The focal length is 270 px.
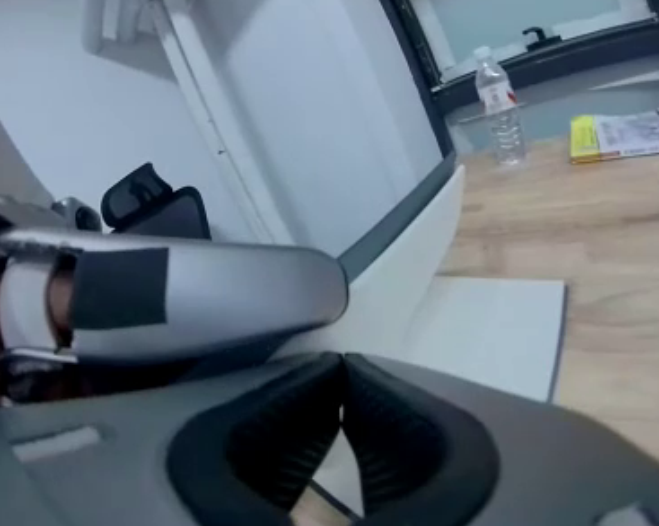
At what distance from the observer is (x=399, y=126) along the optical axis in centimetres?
78.0

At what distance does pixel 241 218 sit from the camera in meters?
1.649

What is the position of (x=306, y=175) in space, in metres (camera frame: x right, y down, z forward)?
(-0.112, -0.408, 1.220)

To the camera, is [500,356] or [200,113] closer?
[500,356]

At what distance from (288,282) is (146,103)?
5.727ft

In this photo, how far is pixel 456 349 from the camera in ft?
0.643

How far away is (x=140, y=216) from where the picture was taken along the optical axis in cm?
105.9

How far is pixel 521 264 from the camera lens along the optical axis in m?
0.235

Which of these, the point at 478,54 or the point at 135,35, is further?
the point at 135,35

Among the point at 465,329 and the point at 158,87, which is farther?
the point at 158,87

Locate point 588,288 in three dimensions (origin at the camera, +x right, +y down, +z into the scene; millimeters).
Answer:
(208, 28, 171)

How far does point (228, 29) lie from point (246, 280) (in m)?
1.455

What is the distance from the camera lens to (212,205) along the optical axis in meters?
1.527

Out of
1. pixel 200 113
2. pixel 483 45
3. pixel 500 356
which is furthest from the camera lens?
pixel 200 113

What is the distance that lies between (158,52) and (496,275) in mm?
1945

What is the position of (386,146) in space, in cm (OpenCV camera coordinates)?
(18.9, -38.2, 82.6)

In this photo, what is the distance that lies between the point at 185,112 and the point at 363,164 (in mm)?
1166

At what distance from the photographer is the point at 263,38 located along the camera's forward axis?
874mm

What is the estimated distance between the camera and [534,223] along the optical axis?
0.273 meters

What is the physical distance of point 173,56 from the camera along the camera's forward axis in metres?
0.972

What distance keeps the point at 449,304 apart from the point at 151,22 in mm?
1966

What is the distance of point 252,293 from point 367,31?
37.93 inches

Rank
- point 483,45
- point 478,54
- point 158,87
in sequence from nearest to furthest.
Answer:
point 478,54 → point 483,45 → point 158,87
